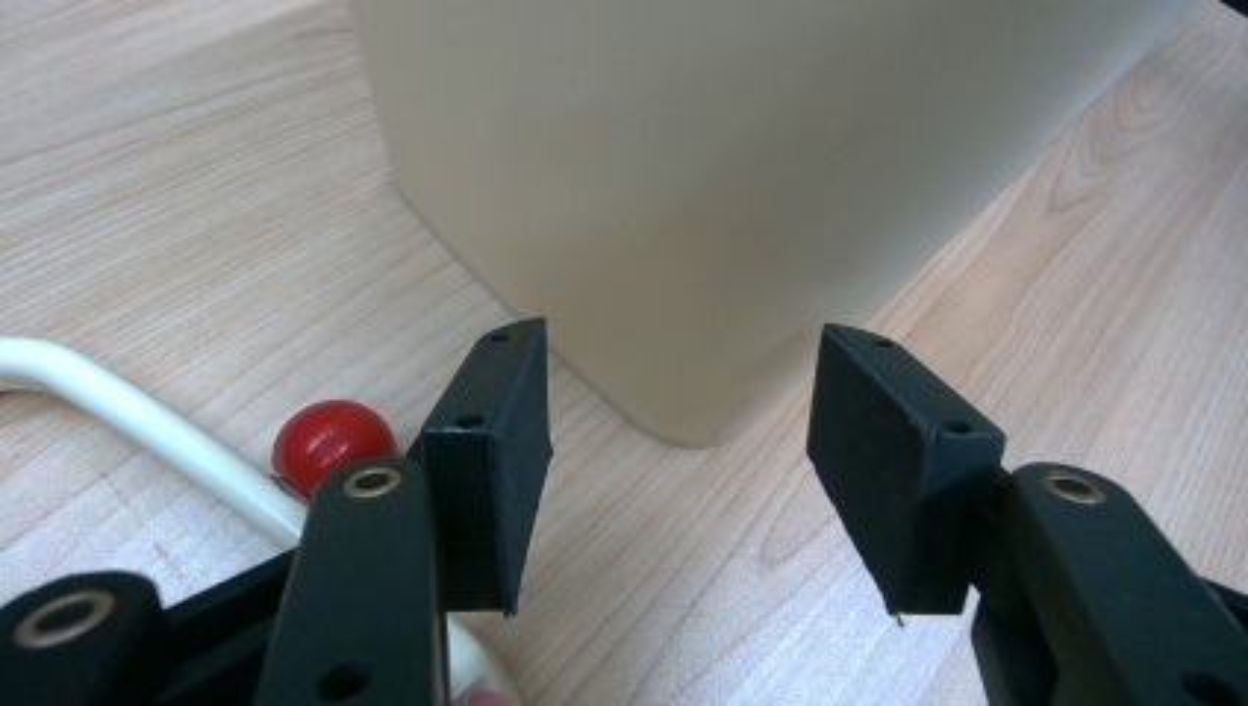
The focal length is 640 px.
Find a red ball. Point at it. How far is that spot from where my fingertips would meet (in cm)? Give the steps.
Where the fingertips would meet: at (678, 395), depth ≈ 11.4 cm
Red ball: at (337, 433), depth ≈ 13.4 cm
Forward = object depth - fingertip depth = 13.4 - 11.4 = 2.0 cm
Right of the fingertips ≈ -7.0 cm
Down from the fingertips ≈ 0.9 cm
Straight-line distance = √(forward² + right² + down²) = √(2.0² + (-7.0)² + 0.9²) = 7.3 cm
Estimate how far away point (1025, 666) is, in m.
0.065
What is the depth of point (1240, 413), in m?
0.209
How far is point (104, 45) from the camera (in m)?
0.202
